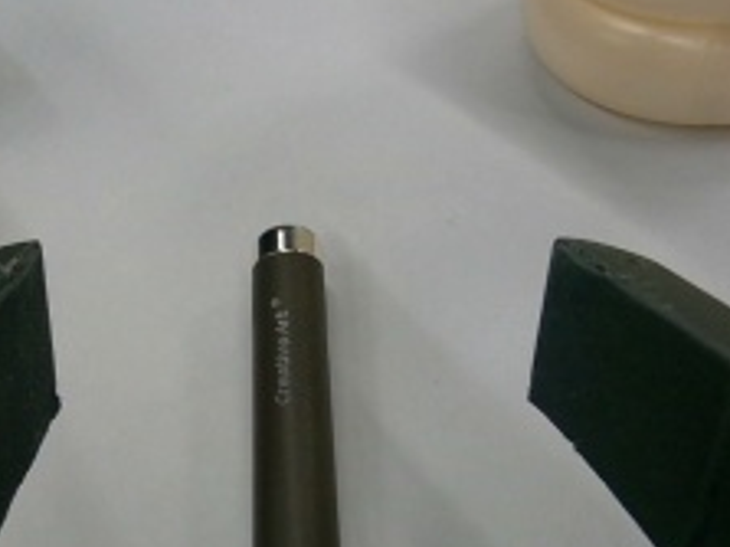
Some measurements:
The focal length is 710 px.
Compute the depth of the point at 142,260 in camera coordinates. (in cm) 21.7 cm
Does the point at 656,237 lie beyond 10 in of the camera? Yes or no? no
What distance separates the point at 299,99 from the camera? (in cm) 25.0 cm
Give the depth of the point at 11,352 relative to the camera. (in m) 0.081 m
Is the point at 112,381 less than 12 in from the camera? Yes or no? yes
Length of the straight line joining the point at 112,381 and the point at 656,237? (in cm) 14.9 cm
